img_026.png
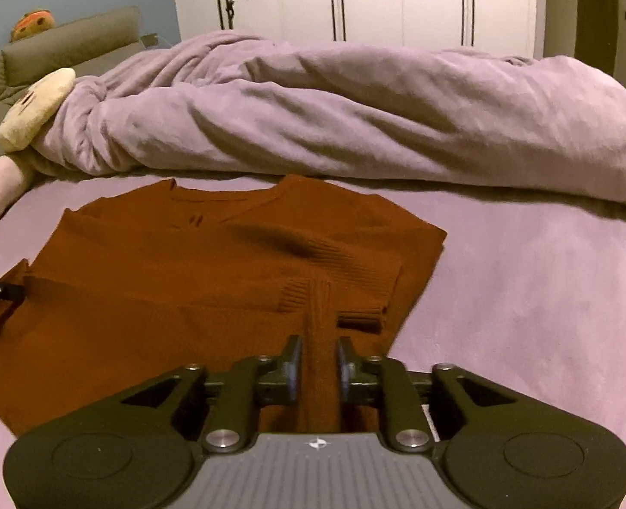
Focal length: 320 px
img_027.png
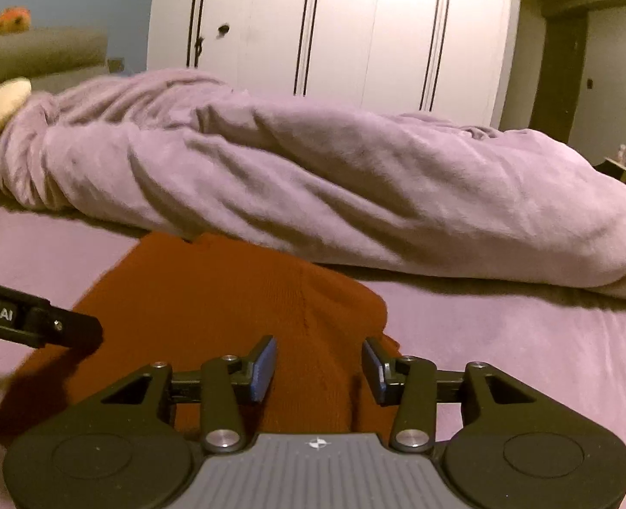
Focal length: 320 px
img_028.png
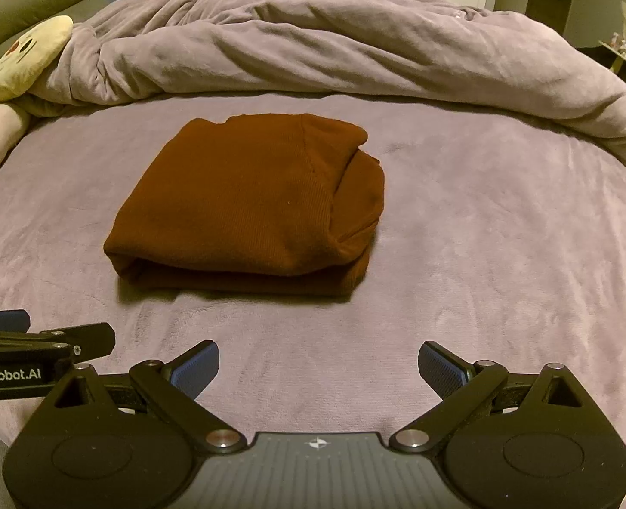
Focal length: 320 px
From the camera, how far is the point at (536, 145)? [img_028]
About 0.390 m.
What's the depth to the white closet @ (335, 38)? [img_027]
About 1.617 m.
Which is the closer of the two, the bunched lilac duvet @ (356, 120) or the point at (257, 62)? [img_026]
The bunched lilac duvet @ (356, 120).
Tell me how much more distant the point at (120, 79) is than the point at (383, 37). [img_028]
About 0.072 m.
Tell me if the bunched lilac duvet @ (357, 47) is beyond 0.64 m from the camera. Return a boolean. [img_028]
False
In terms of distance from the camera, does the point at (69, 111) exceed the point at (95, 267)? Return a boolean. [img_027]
True
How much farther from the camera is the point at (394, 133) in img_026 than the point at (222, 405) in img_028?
0.134 m.
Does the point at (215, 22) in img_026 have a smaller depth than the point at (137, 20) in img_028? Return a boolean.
False
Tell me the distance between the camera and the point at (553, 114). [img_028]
About 0.412 m.
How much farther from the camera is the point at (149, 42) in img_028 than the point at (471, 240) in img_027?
0.177 m.
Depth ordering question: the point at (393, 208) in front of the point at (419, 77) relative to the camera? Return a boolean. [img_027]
True
